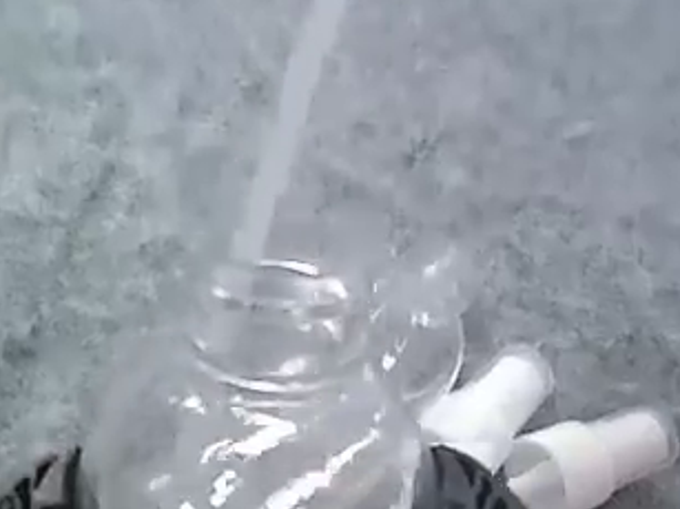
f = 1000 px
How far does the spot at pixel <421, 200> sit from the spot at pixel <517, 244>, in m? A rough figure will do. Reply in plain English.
The 3D distance between the spot at pixel <517, 244> and the spot at pixel <421, 200> comes to 0.04 m.
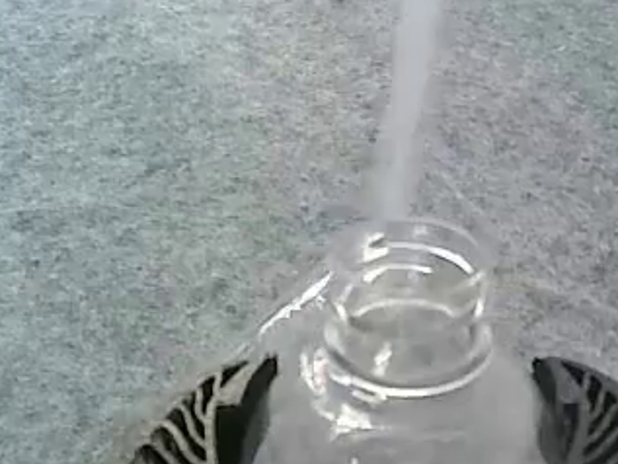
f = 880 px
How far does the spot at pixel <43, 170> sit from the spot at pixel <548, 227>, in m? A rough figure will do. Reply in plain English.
The 3D distance between the spot at pixel <548, 227> and the spot at pixel <43, 170> comes to 0.19 m.
